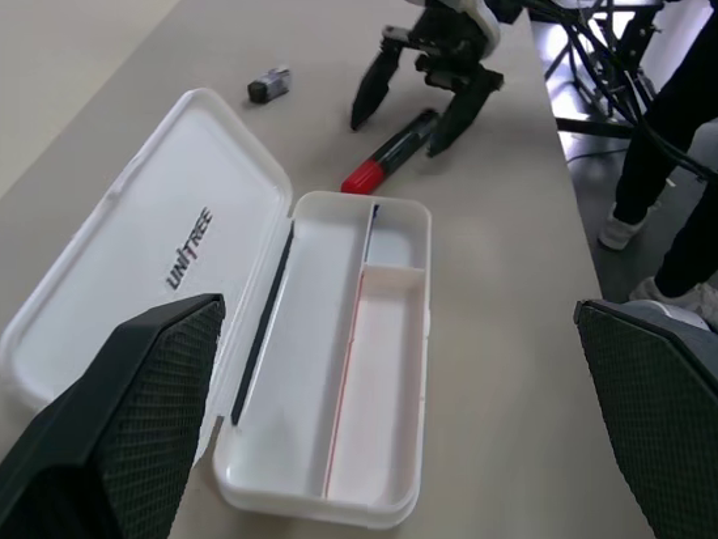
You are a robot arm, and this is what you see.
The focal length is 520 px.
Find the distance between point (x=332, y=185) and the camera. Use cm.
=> 40.5
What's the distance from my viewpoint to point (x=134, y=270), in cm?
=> 21.5
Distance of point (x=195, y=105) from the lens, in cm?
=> 27.5
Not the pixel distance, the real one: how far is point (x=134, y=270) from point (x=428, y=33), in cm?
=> 28.8
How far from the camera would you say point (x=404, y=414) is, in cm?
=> 28.5
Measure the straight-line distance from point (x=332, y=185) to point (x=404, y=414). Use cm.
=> 19.4
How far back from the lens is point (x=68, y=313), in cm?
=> 18.6
